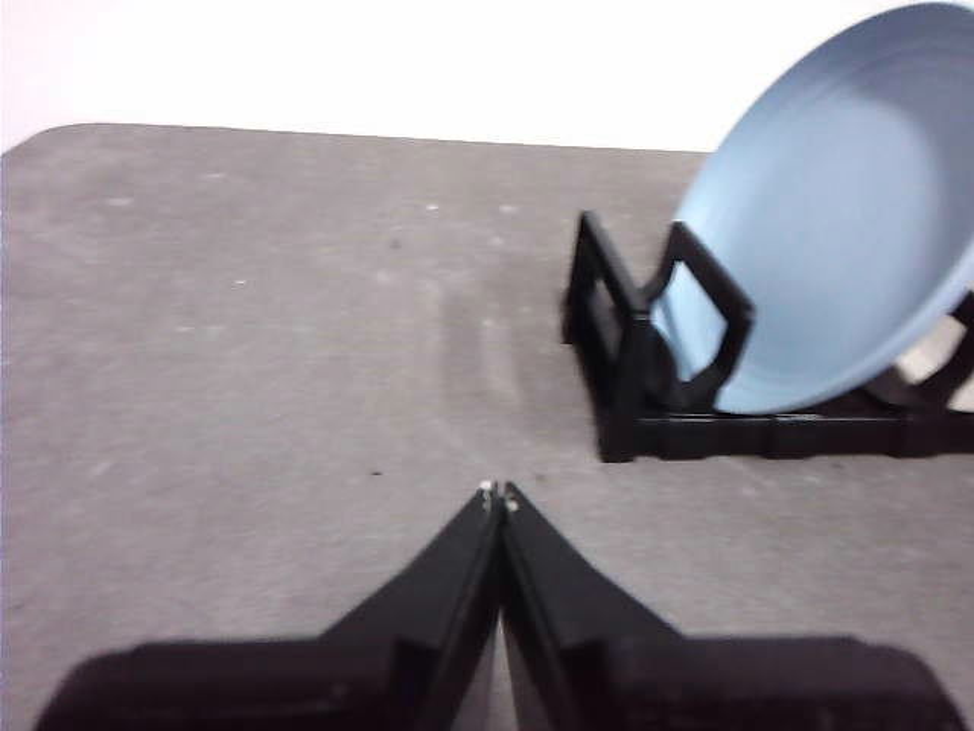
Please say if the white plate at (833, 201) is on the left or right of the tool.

right

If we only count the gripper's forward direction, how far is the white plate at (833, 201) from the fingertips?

23.2 centimetres

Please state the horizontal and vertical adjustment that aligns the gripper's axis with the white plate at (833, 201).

right by 16.4 centimetres, up by 2.8 centimetres

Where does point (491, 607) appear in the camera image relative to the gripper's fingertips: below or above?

below

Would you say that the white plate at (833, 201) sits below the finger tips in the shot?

no

